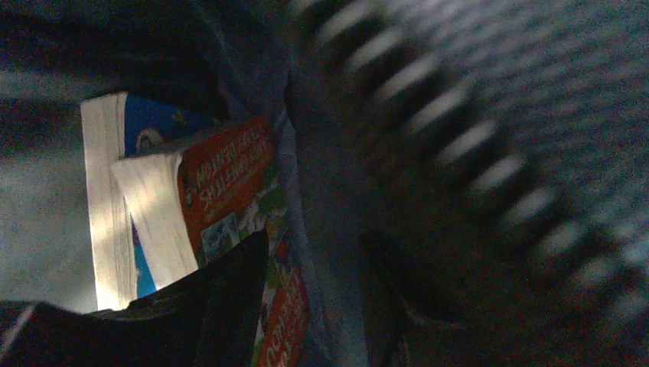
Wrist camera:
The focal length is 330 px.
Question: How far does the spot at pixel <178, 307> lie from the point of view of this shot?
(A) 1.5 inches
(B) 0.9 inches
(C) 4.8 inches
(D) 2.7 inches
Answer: D

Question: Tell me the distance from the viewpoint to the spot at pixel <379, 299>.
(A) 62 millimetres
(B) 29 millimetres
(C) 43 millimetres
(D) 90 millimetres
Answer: D

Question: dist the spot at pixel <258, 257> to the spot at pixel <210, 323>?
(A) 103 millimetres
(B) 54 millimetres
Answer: B

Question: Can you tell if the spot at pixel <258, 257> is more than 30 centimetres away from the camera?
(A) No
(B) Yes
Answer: A

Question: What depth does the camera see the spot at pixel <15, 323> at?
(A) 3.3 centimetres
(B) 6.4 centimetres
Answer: A

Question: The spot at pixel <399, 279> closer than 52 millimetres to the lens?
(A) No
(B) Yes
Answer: A

